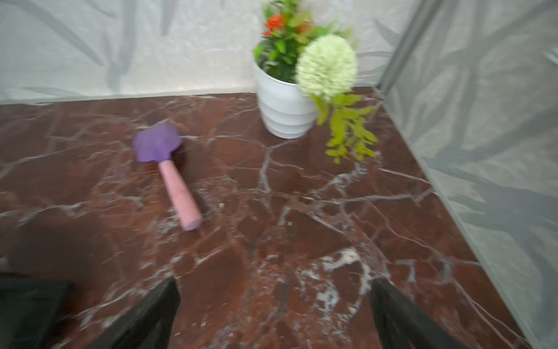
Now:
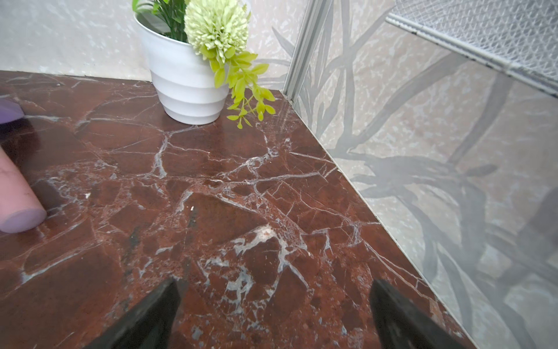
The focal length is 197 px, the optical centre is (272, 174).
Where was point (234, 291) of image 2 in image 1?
[323, 302]
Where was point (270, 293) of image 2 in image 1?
[352, 311]
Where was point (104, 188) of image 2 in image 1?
[230, 200]
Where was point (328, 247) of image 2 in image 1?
[412, 280]
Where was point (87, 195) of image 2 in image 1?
[221, 204]
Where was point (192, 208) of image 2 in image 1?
[290, 223]
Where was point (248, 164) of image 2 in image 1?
[335, 182]
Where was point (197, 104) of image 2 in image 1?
[294, 125]
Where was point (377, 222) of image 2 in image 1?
[475, 262]
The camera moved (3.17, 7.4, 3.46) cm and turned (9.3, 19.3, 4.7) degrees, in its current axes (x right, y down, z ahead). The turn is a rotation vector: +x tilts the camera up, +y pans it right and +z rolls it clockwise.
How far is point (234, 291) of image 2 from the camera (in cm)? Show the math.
Same point in image 1: (323, 302)
Lens distortion: small, but non-square pixels can throw off triangulation
Depth by eye ~ 18.1 cm
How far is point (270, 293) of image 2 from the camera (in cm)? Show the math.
Same point in image 1: (352, 311)
Lens distortion: small, but non-square pixels can throw off triangulation
Depth by eye ~ 18.8 cm
